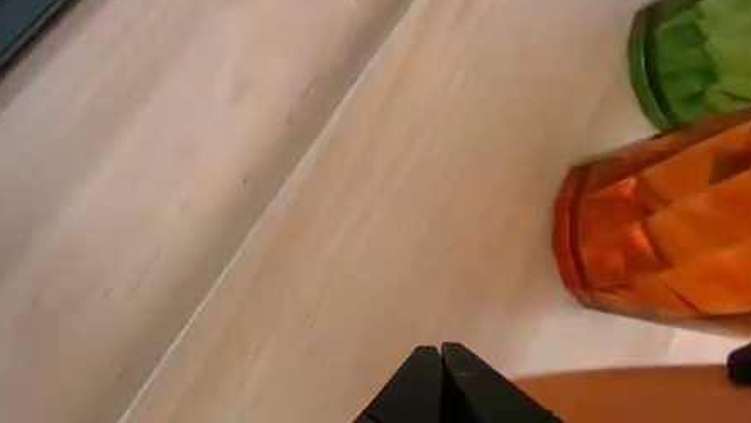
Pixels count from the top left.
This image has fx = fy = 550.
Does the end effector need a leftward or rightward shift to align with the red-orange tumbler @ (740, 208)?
right
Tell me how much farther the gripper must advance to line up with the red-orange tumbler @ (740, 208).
roughly 2.3 inches
